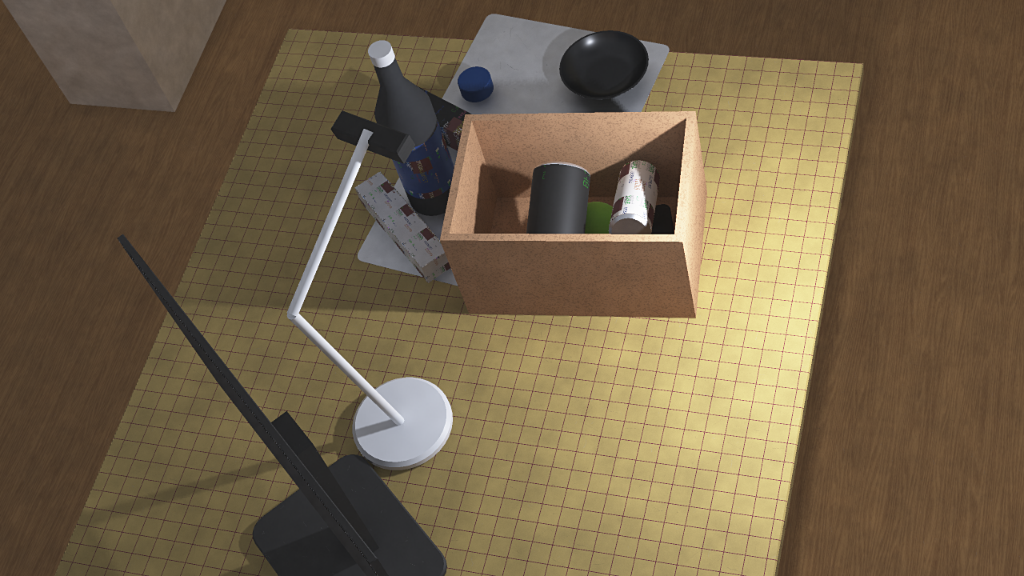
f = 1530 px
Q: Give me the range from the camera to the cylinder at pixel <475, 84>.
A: 2.2 m
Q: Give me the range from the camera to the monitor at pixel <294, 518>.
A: 1.9 m
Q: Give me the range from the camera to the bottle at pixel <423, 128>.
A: 2.0 m
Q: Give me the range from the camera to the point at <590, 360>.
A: 2.0 m
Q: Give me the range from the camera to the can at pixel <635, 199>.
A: 1.9 m
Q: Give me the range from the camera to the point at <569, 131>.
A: 2.0 m
